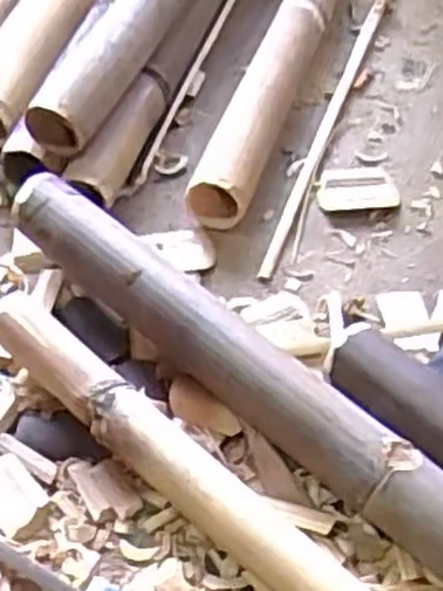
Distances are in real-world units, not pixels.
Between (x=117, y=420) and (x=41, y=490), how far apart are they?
0.08 metres

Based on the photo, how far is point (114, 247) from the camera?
0.62m

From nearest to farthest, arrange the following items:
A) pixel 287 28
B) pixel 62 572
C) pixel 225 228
pixel 62 572 < pixel 225 228 < pixel 287 28

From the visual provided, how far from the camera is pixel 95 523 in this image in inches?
21.50

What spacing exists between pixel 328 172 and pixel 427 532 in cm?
36.0

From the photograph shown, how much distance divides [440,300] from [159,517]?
0.28 meters

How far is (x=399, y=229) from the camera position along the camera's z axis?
70.5 centimetres

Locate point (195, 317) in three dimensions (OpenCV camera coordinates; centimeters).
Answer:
(-1.8, 1.6, 57.0)

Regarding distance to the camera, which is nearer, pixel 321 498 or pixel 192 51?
pixel 321 498

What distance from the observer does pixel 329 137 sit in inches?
30.38

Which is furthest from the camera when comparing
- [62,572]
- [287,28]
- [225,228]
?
[287,28]

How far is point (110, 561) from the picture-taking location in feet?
1.74

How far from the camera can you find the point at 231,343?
55.8 centimetres

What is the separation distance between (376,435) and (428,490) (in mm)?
49

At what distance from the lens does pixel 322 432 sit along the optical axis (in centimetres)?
51.8

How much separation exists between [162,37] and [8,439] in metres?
0.39

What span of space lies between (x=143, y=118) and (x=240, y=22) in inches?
7.76

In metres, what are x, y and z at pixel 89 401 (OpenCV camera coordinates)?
(-0.088, 0.071, 0.554)

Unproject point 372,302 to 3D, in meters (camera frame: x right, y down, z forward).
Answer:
(0.118, 0.006, 0.651)

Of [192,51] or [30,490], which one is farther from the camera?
[192,51]

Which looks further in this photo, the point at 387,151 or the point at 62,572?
the point at 387,151

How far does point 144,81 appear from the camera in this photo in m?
0.76

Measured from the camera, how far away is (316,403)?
52.9 centimetres
